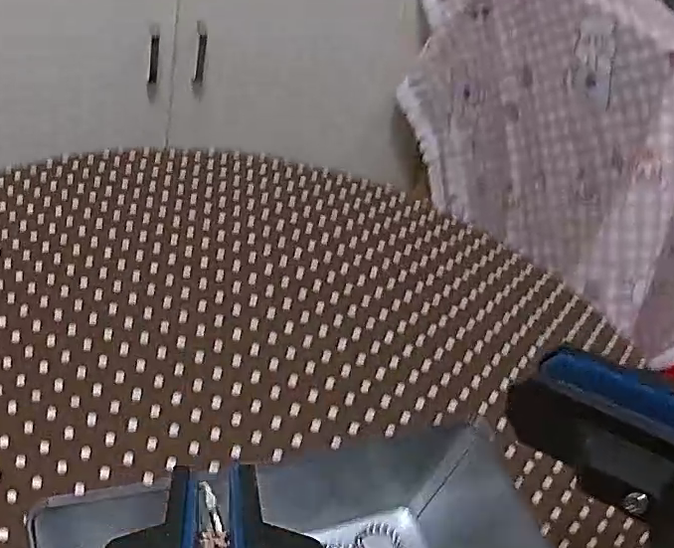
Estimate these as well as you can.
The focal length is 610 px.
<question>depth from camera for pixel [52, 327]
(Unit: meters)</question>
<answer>I'd estimate 0.258 m.</answer>
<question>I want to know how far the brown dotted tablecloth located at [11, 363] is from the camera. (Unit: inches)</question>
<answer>Its depth is about 9.4 in.</answer>
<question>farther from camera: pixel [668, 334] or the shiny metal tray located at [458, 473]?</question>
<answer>Looks like pixel [668, 334].</answer>
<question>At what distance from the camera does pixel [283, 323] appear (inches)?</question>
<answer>Approximately 11.7 in.</answer>
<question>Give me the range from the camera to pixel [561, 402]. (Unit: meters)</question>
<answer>Maybe 0.123 m.</answer>
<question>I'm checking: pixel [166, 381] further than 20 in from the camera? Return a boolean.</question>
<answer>False</answer>
